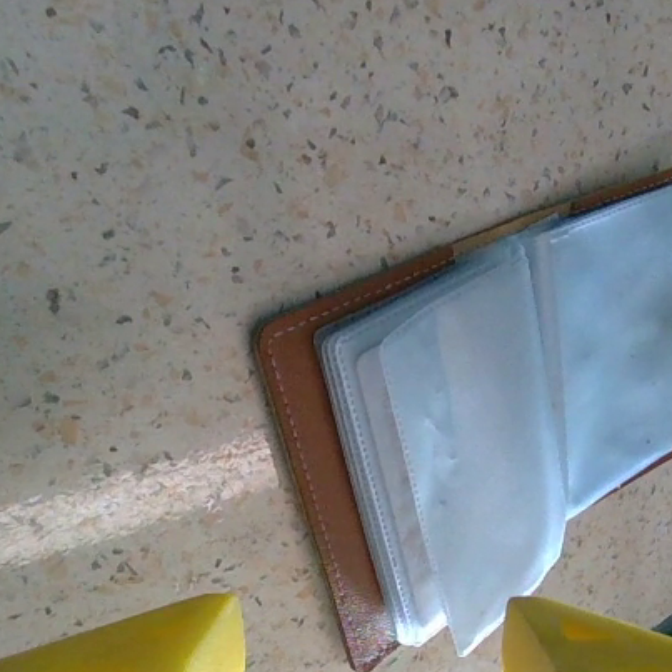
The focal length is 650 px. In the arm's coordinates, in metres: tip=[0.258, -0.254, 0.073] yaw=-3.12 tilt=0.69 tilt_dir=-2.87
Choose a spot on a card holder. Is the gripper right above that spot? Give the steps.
Card holder: at (497, 441)
Going straight down, the gripper lands at: (195, 478)
Error right in the image ≈ 0.075 m
Error up in the image ≈ -0.004 m
Image right, in the arm's axes = (cos(yaw), sin(yaw)) = (cos(-3.12), sin(-3.12)) = (-1.000, -0.022)
Image up, in the arm's axes = (-sin(yaw), cos(yaw)) = (0.022, -1.000)
Move = error right · image right + error up · image up = 0.075 · (-1.000, -0.022) + (-0.004) · (0.022, -1.000) = (-0.075, 0.002) m
Target = tip + move = (0.258, -0.254) + (-0.075, 0.002) = (0.183, -0.252) m
Length of the move = √((-0.075)² + 0.002²) = 0.075 m
Lined up (within 0.02 m)? 0.075 ≥ 0.02, so no
